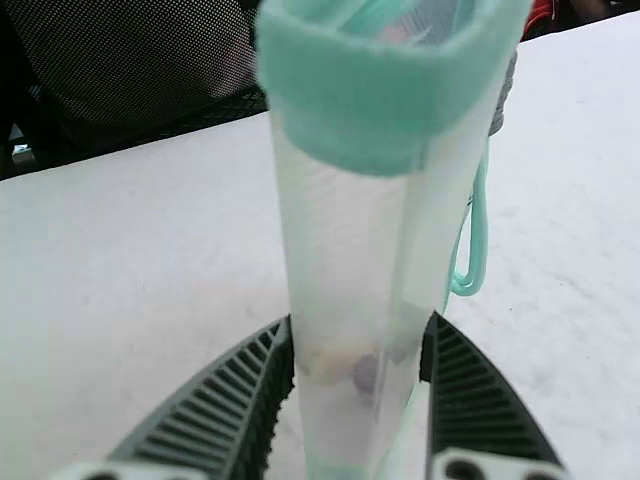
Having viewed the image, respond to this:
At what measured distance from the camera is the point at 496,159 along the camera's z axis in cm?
35.5

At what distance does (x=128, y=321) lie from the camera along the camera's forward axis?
0.30 meters

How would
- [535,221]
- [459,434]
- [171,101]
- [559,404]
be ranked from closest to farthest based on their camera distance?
[459,434]
[559,404]
[535,221]
[171,101]

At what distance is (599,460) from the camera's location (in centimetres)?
20.3

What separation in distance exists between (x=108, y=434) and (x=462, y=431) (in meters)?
0.22

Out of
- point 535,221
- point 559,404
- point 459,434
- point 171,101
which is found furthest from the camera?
point 171,101

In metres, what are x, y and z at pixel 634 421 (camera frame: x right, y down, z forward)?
(0.148, 0.084, 0.212)

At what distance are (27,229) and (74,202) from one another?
4.2 cm

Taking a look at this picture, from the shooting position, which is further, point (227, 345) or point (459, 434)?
point (227, 345)

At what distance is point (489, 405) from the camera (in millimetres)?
92

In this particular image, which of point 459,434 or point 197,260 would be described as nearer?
point 459,434

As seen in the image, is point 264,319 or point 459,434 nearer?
point 459,434

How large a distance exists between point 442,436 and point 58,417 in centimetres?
24.9

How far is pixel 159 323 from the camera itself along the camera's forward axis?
291mm

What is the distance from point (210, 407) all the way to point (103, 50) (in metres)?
0.55

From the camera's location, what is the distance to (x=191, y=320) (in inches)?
11.36

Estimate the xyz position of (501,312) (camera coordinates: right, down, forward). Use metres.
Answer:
(0.104, 0.040, 0.261)

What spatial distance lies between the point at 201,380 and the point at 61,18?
54.1cm

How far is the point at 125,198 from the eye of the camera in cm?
38.7

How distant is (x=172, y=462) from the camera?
0.259 ft

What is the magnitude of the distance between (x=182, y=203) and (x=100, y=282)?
0.291 ft

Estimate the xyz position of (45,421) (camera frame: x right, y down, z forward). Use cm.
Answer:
(-15.6, 10.1, 25.5)

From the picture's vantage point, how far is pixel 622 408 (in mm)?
217
